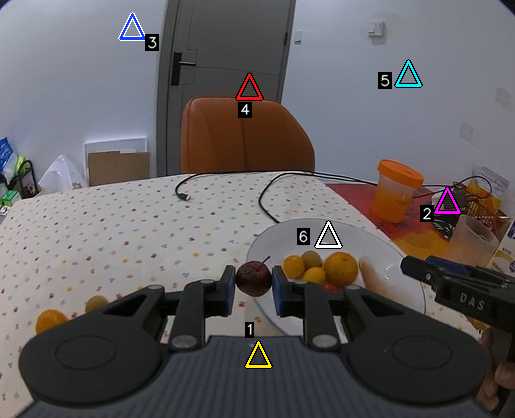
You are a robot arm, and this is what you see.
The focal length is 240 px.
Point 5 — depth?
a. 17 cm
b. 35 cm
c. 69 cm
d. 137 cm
c
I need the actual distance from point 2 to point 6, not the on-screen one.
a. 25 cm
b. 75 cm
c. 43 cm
c
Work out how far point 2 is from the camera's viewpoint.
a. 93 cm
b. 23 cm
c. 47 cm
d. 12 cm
c
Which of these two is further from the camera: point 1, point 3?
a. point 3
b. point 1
a
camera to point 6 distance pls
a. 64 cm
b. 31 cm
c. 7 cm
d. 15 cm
b
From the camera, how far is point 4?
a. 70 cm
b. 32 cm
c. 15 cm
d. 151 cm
d
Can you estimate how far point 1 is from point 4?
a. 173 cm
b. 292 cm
a
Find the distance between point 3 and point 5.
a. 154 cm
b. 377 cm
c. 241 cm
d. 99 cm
a
